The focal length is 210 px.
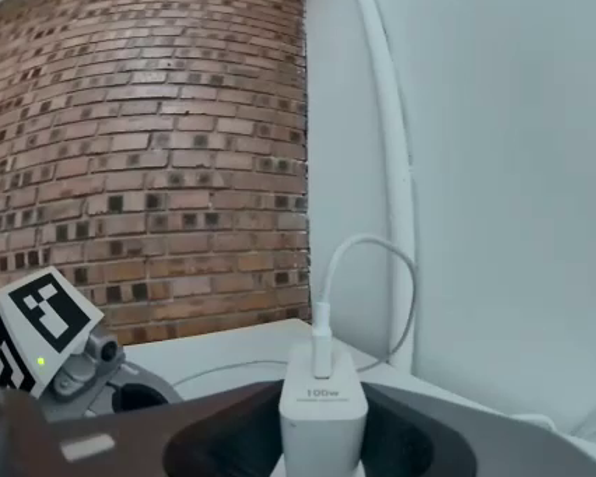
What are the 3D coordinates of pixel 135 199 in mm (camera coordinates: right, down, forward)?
(-450, -123, 530)

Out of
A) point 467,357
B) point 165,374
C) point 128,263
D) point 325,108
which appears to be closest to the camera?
point 467,357

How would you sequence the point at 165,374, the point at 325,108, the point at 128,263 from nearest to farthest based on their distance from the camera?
1. the point at 165,374
2. the point at 128,263
3. the point at 325,108

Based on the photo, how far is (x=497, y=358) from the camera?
0.550ft

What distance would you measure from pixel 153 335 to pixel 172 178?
1.448ft

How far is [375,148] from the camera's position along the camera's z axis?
15.93 inches

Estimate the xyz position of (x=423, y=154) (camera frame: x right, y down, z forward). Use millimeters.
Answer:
(194, -142, 303)

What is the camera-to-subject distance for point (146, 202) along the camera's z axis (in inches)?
21.26

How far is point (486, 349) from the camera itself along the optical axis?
18.5 centimetres

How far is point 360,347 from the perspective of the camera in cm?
41.9

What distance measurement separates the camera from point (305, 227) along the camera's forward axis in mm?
705

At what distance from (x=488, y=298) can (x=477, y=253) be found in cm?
6.0

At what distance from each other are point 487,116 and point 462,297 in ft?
0.811

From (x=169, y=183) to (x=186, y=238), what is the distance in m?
0.162

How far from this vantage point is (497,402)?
148mm

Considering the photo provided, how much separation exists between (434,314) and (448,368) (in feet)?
0.290

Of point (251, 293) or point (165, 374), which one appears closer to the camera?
point (165, 374)

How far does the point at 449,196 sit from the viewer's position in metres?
0.260

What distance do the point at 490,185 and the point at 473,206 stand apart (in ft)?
0.114

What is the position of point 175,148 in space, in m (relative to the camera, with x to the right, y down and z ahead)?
(-0.355, -0.269, 0.581)

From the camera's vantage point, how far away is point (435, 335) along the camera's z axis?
26.0 centimetres

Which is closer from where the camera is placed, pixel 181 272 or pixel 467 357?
pixel 467 357

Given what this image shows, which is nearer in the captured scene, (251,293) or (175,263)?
(175,263)
